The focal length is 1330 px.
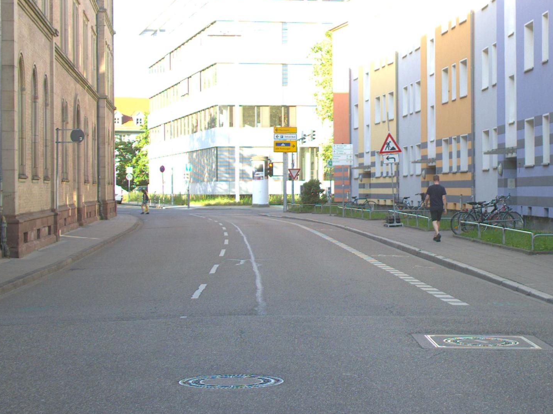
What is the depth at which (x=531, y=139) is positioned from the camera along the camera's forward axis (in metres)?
39.1

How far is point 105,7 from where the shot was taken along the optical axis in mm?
61652

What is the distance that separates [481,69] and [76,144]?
580 inches

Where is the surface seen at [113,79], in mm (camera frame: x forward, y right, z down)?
(64345, -7884, -6147)

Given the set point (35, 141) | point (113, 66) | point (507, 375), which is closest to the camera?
point (507, 375)

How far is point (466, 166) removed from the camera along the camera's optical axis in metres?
50.9

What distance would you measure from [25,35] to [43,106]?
405 cm

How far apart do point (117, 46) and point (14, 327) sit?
50.8 metres

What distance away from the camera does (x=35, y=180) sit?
30.8 metres

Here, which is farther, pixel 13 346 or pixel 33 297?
pixel 33 297

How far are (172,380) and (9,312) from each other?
7.58 metres

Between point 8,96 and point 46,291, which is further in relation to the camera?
point 8,96

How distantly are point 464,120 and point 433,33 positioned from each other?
7.72m

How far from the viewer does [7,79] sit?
28.5 metres

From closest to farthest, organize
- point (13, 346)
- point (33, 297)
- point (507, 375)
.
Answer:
point (507, 375), point (13, 346), point (33, 297)

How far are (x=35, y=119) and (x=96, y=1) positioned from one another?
2475 centimetres

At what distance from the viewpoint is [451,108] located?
5344cm

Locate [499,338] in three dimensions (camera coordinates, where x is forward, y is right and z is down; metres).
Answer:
(13.20, 2.23, 1.31)

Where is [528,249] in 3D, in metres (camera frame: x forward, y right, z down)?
(28.97, 5.52, 0.93)

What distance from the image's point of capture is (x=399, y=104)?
65661 millimetres

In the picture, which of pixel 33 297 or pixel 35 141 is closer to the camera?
pixel 33 297

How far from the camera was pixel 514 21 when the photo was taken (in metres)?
41.8

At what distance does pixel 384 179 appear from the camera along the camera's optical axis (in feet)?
228
